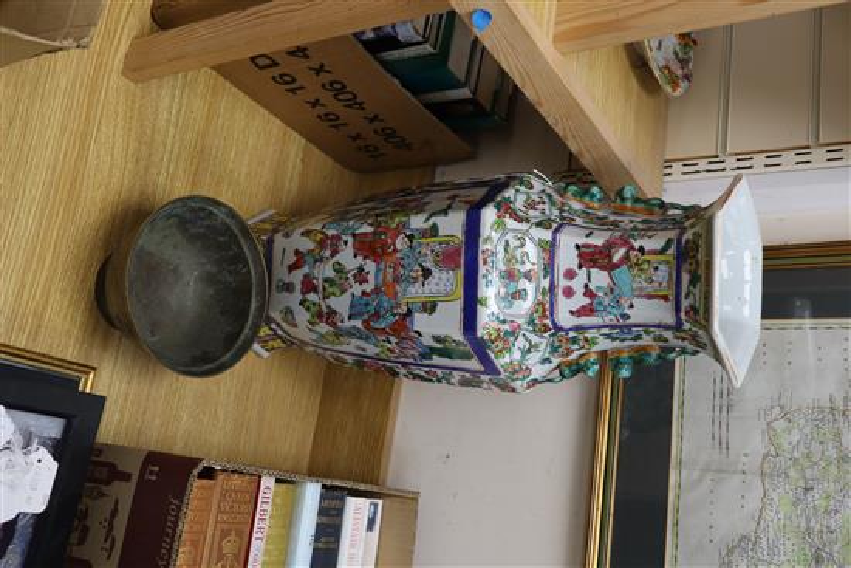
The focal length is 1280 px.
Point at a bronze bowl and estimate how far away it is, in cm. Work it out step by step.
Location: (187, 287)
Endpoints: (177, 200), (200, 375)
Apparent size = sqrt((200 - 177)^2 + (375 - 200)^2) = 177 px
True size ≈ 21.6 cm
Depth = focal length * true size / apparent size = 1280 * 21.6 / 177 = 156.2 cm
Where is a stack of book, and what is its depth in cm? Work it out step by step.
Location: (444, 70)
Endpoints: (375, 28), (508, 112)
Apparent size = sqrt((508 - 375)^2 + (112 - 28)^2) = 157 px
True size ≈ 21.5 cm
Depth = focal length * true size / apparent size = 1280 * 21.5 / 157 = 175.3 cm
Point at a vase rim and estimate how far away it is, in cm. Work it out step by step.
Location: (735, 279)
Endpoints: (737, 387), (738, 175)
Apparent size = sqrt((738 - 737)^2 + (387 - 175)^2) = 212 px
True size ≈ 22.9 cm
Depth = focal length * true size / apparent size = 1280 * 22.9 / 212 = 138.3 cm
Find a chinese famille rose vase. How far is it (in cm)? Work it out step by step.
Location: (517, 282)
Endpoints: (271, 282), (758, 277)
Apparent size = sqrt((758 - 271)^2 + (282 - 277)^2) = 487 px
True size ≈ 54.9 cm
Depth = focal length * true size / apparent size = 1280 * 54.9 / 487 = 144.3 cm
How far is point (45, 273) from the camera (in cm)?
149.8
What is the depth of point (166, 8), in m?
1.612
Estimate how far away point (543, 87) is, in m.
1.447
